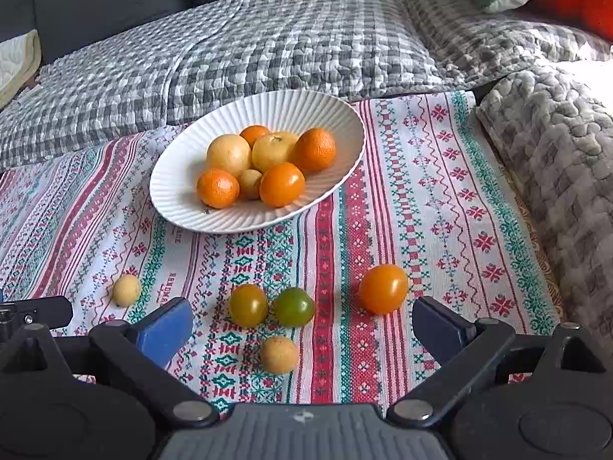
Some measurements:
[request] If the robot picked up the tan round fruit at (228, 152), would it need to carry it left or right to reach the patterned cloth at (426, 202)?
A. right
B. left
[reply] A. right
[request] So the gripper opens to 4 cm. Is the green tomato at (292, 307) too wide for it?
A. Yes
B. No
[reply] B. No
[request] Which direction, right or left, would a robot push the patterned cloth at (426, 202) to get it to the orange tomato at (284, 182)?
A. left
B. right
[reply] A. left
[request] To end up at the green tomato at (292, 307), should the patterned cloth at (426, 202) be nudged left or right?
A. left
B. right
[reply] A. left
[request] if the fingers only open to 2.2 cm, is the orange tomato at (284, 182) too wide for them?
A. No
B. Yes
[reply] B. Yes
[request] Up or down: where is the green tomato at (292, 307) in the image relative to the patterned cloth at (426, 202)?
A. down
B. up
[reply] A. down
